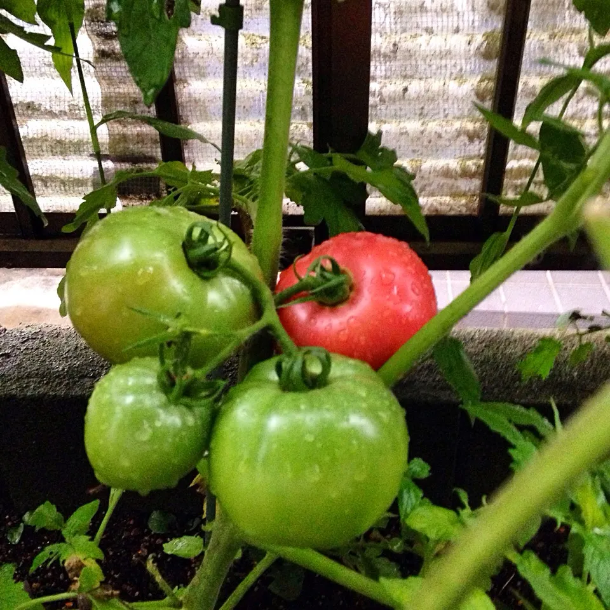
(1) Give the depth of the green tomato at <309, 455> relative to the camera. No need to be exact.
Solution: 334 millimeters
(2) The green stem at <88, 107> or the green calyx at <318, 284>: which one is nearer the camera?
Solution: the green calyx
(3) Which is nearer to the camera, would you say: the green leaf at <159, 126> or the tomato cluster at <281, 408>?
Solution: the tomato cluster
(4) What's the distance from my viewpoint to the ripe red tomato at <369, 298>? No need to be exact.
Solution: 401 millimeters
